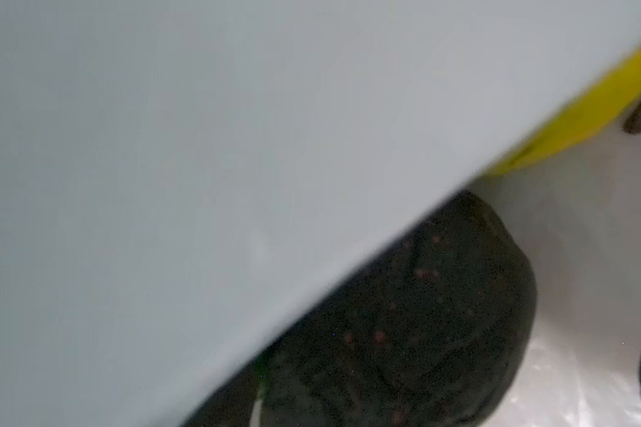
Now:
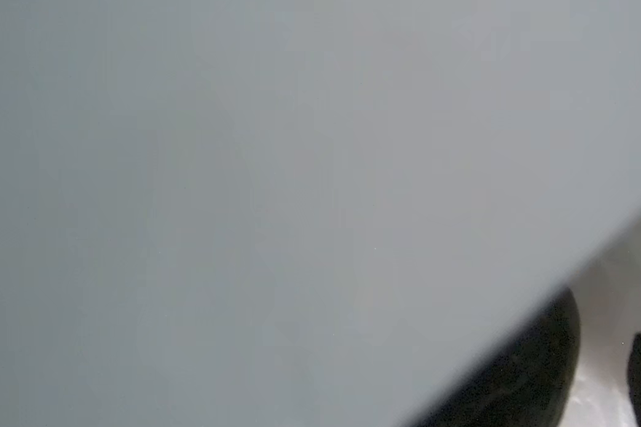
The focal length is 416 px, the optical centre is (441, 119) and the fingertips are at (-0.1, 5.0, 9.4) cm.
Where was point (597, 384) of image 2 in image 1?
[555, 353]
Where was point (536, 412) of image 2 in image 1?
[490, 364]
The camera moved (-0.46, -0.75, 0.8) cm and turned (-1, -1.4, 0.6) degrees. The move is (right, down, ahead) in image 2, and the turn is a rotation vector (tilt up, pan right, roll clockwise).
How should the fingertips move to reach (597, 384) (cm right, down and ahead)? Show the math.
Match in image 1: (555, 353)
Lens distortion: small
Without the rotation = (555, 353) rotated by (1, 1.4, -0.6) degrees = (567, 344)
Parallax in y = 344 - 384 = -40 px
Pixels from centre = 344 - 119 = 225 px
Depth = (focal length * move down - pixels from centre * move ahead) / parallax = (416 * (-0.75) - 225 * 0.8) / (-40) = (-312 - 180) / (-40) = -492 / (-40) = 12.3 cm
Right of the camera ~ 4.6 cm
Down from the camera ~ 7.3 cm
From the fingertips = (right, down, depth) - fingertips = (4.6, 7.3, 12.3) - (-0.1, 5.0, 9.4) = (4.7, 2.3, 2.9) cm
Between the fingers? no
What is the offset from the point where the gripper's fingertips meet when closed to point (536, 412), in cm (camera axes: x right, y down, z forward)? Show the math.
Match in image 1: (490, 364)
Lens distortion: small
Without the rotation = (490, 364) rotated by (1, 1.4, -0.6) degrees = (502, 355)
Parallax in y = 355 - 412 = -57 px
Pixels from centre = 355 - 119 = 236 px
Depth = (focal length * move down - pixels from centre * move ahead) / parallax = (416 * (-0.75) - 236 * 0.8) / (-57) = (-312 - 188.8) / (-57) = -500.8 / (-57) = 8.8 cm
Right of the camera ~ 2.0 cm
Down from the camera ~ 5.8 cm
From the fingertips = (right, down, depth) - fingertips = (2.0, 5.8, 8.8) - (-0.1, 5.0, 9.4) = (2.1, 0.8, -0.6) cm
Between the fingers? maybe
